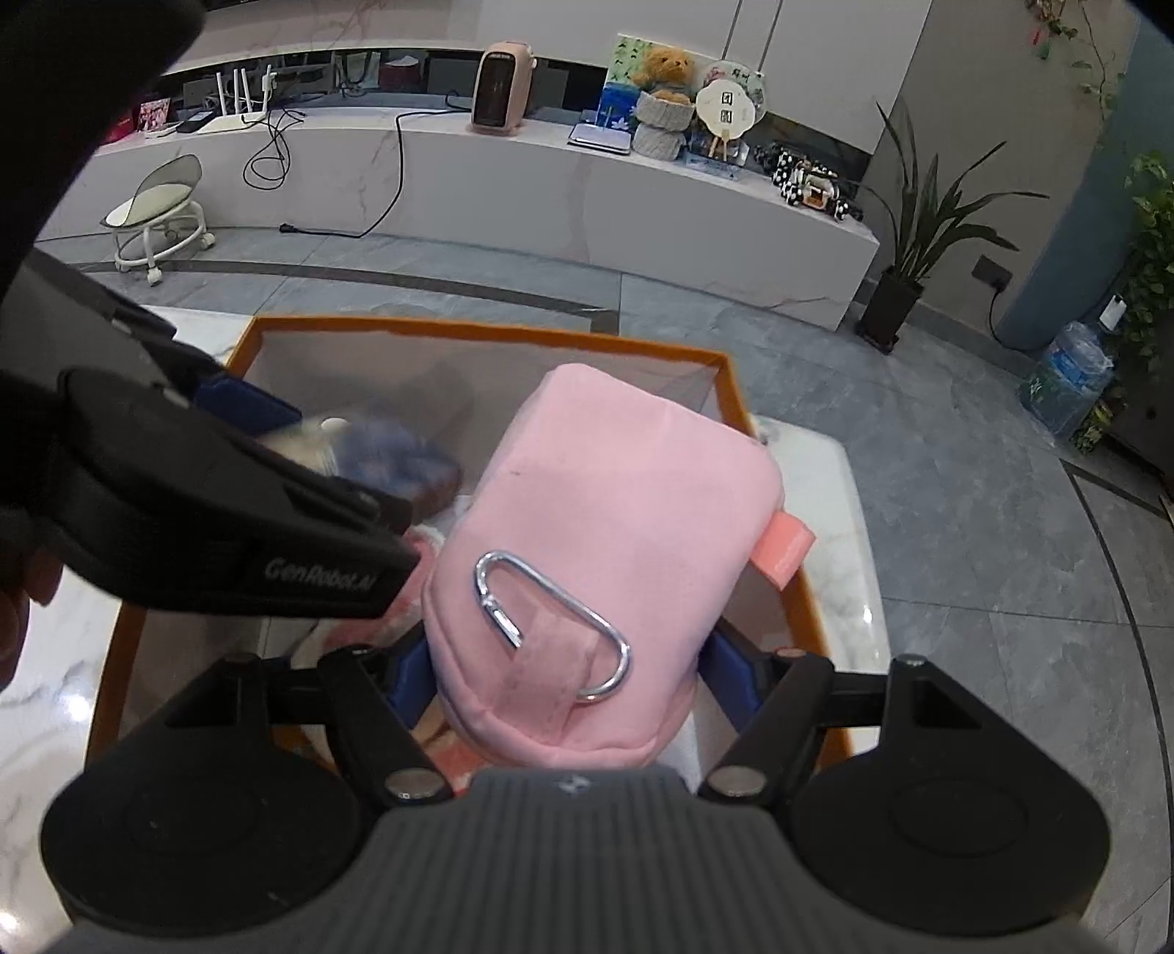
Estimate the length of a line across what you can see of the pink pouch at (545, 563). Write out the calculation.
Physical size ≈ 6.5 cm
Endpoints: (457, 521), (705, 639)
Size in pixels = √((705 - 457)² + (639 - 521)²) = 275 px
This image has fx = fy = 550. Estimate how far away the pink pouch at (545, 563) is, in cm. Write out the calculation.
Depth = focal length · physical size / size in pixels = 550 · 6.5 / 275 = 13.0 cm
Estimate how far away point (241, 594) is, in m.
0.082
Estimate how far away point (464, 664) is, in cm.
11.1
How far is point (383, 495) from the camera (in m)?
0.168
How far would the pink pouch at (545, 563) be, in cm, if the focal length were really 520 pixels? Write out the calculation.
Depth = focal length · physical size / size in pixels = 520 · 6.5 / 275 = 12.3 cm
